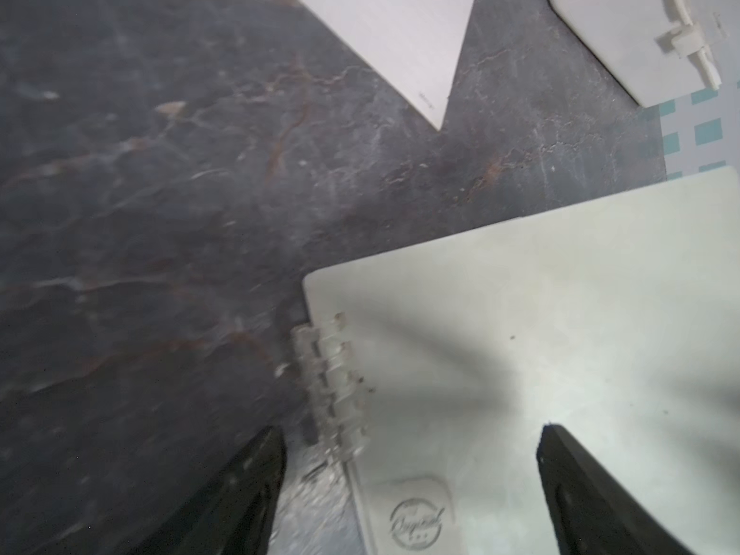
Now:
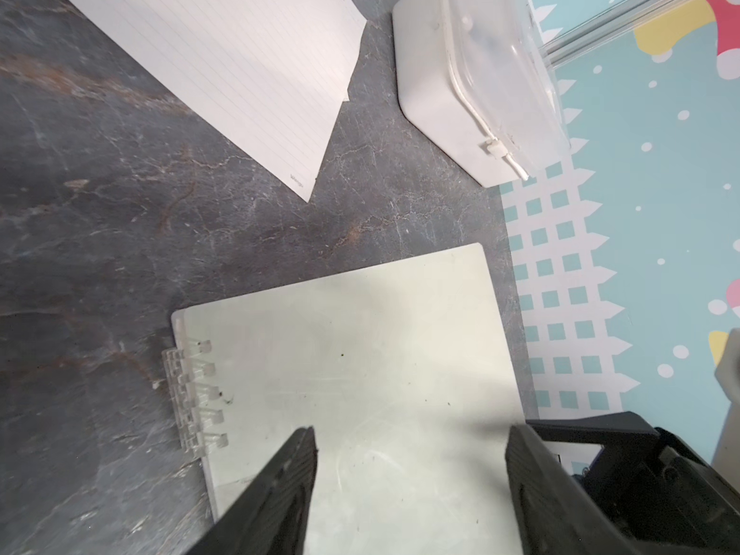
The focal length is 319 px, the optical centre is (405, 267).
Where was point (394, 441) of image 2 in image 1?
hidden
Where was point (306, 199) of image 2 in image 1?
[438, 126]
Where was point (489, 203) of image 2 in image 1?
[646, 129]
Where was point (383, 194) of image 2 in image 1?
[525, 118]
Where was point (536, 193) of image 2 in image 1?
[714, 112]
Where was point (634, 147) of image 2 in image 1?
out of view
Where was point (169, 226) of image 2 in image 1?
[282, 165]
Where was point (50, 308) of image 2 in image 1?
[156, 276]
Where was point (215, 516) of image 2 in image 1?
[351, 527]
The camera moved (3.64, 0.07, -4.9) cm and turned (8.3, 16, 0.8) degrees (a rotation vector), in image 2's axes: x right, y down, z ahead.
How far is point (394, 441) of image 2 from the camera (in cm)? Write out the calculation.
Same point in image 1: hidden, so can't triangulate
Depth by eye ≈ 15.6 cm
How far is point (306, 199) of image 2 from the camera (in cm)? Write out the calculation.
Same point in image 1: (438, 126)
Lens distortion: small, but non-square pixels can throw off triangulation
Depth by eye ≈ 21.6 cm
